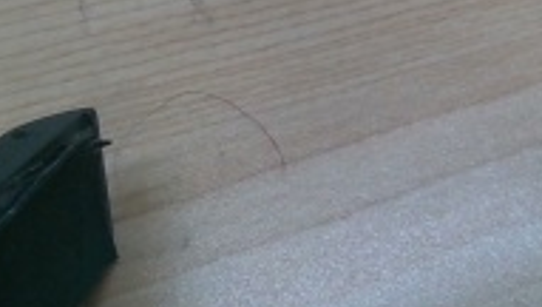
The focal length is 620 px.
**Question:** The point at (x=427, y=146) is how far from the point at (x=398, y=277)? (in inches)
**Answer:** ~0.9 in

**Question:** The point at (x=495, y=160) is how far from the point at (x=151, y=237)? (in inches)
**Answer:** ~2.2 in

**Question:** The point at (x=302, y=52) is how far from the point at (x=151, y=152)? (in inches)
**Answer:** ~1.2 in

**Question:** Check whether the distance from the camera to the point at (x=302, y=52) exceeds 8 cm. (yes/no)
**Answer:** yes

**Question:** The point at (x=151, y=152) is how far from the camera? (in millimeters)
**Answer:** ~107 mm

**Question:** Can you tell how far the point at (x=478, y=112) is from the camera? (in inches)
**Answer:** ~4.0 in

